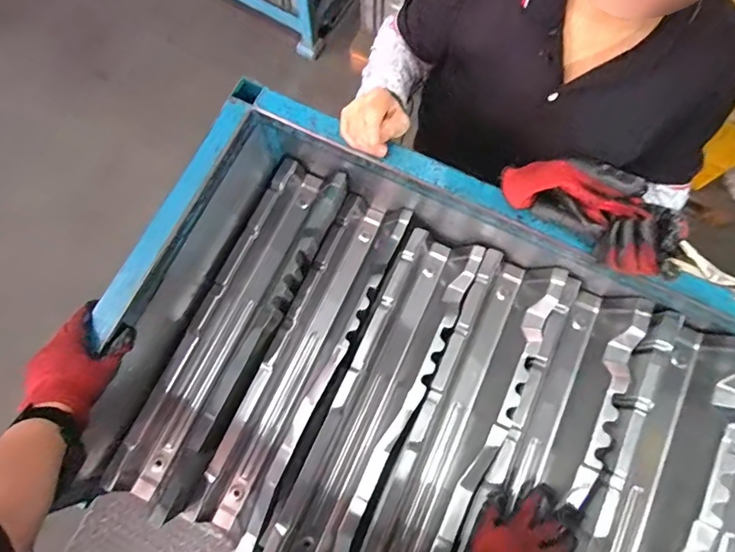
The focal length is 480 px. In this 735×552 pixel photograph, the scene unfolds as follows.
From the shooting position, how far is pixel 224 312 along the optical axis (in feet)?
2.67

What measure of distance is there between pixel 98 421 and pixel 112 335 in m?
0.21

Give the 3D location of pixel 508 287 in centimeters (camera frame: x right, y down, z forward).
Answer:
(24.7, 1.9, 83.4)

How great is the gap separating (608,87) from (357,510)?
2.332 feet

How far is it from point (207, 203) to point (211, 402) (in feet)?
1.04

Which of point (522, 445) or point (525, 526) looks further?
point (522, 445)

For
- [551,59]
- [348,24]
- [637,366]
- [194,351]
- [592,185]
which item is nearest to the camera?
[592,185]

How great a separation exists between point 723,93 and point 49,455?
89.9 cm

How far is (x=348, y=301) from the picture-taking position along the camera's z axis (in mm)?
860

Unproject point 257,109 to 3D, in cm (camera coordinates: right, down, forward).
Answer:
(-15.6, -23.6, 67.3)

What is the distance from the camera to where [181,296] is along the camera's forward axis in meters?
0.77

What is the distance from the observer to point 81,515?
1237 mm

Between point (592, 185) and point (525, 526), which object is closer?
point (592, 185)

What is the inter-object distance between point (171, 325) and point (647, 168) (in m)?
0.79

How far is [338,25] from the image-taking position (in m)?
2.17

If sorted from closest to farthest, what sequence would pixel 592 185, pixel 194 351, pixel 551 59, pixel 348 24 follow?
1. pixel 592 185
2. pixel 551 59
3. pixel 194 351
4. pixel 348 24

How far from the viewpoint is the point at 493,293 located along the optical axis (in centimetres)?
83.0

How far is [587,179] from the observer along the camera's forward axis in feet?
1.84

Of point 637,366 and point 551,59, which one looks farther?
point 637,366

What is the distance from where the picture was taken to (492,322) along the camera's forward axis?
32.12 inches

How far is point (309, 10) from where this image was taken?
1.89 metres

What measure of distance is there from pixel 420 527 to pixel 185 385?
438mm

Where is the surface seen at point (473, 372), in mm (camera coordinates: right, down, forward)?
(177, 160, 790)
